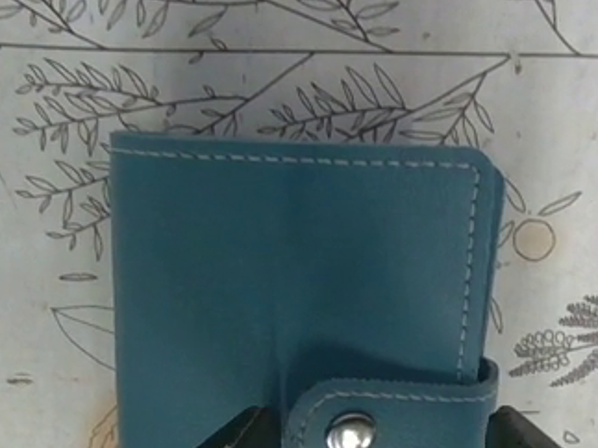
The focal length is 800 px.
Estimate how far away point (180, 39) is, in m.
0.159
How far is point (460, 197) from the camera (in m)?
0.144
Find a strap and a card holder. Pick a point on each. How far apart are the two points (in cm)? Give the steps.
Strap: at (426, 415), depth ≈ 15.3 cm
Card holder: at (302, 248), depth ≈ 14.5 cm
Offset in the image plane ≈ 3.8 cm
Depth offset = 15.3 - 14.5 = 0.8 cm
Distance = √(offset in the image plane² + depth offset²) = √(3.8² + 0.8²) = 3.9 cm
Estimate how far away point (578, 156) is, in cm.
16.9
